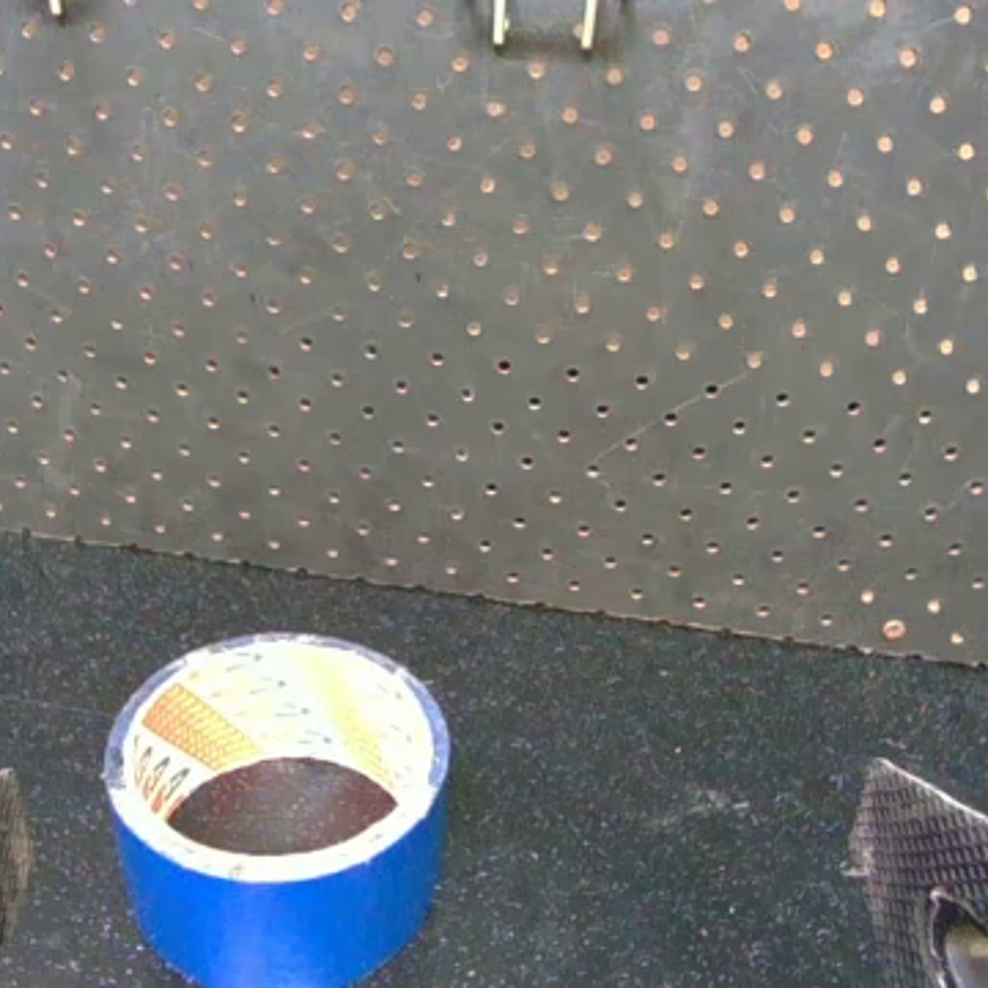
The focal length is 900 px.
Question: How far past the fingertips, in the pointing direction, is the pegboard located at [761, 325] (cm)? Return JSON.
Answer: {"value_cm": 24.0}

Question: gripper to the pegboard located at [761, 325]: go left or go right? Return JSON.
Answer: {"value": "right"}

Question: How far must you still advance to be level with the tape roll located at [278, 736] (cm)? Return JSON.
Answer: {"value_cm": 14.8}

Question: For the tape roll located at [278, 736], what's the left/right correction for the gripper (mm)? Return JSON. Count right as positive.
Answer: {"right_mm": -57}

